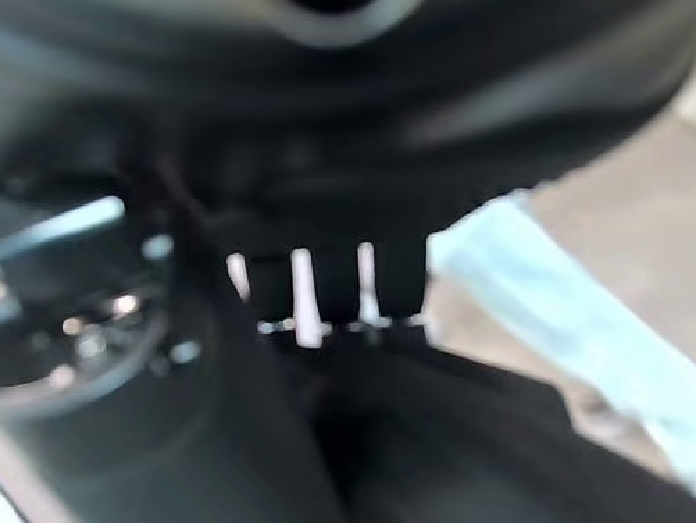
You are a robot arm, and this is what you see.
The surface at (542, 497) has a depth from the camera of 8cm.
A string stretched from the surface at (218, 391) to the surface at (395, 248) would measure 8cm.
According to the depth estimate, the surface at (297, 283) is 14cm from the camera.
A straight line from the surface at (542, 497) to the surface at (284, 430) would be 5cm long.
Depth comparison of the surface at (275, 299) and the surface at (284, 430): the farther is the surface at (275, 299).
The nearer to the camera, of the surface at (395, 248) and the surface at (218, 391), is the surface at (218, 391).
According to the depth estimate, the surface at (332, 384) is 11cm from the camera.
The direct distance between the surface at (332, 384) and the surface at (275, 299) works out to 4cm.
